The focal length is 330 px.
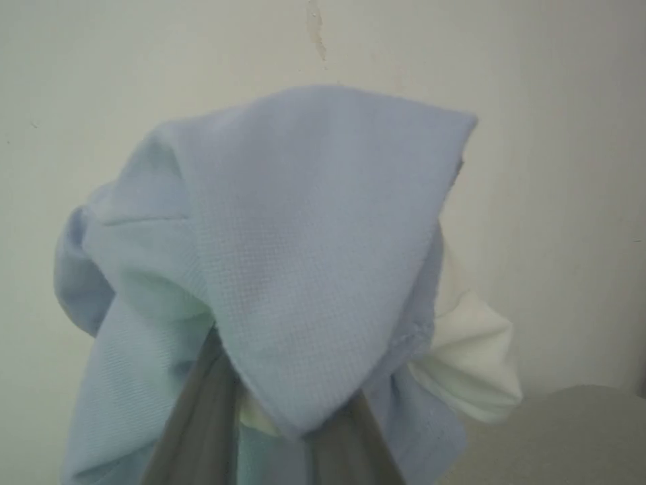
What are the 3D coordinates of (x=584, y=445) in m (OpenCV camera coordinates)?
(0.371, 0.289, 0.504)

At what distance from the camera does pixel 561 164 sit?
0.598m

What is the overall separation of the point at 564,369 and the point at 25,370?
95.1 cm

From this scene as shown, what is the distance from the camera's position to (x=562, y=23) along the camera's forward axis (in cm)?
54.3

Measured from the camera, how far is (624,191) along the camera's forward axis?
0.668m

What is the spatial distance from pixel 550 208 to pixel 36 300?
0.788m

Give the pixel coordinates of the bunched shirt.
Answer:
(309, 236)

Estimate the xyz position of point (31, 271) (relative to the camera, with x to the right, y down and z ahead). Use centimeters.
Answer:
(-34.7, 3.5, 35.4)

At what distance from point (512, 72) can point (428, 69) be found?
0.488 feet

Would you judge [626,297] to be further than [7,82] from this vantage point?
Yes

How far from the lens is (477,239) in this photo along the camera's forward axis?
1.872ft

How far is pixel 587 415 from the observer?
0.583 metres

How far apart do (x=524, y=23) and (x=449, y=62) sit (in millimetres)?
149

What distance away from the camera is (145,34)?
0.350 meters

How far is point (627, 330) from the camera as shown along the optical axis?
0.782 metres

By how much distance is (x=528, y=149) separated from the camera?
1.858 feet

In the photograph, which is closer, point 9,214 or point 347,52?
point 9,214

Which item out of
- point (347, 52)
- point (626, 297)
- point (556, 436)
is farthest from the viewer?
point (626, 297)
